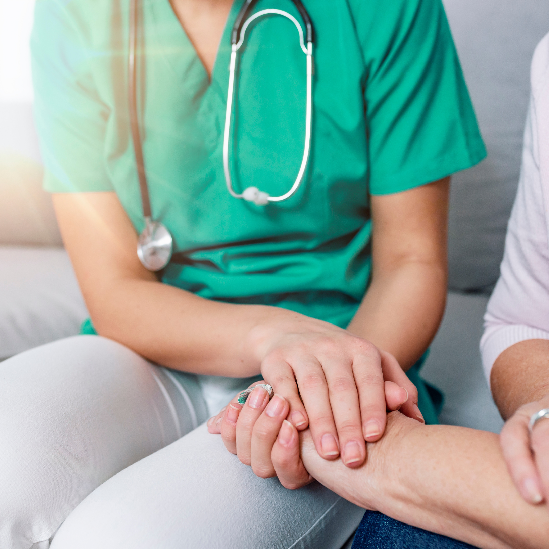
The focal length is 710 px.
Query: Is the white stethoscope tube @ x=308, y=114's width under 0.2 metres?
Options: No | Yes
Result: Yes
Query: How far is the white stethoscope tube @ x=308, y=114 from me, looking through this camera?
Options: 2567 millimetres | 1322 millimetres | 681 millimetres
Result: 681 millimetres
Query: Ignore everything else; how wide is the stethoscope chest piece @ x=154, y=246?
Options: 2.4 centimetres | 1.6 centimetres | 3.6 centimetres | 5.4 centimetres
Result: 3.6 centimetres
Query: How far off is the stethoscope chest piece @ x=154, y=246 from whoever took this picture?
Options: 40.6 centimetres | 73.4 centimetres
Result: 73.4 centimetres
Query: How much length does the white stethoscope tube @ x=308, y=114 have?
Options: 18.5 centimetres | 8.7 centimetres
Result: 18.5 centimetres
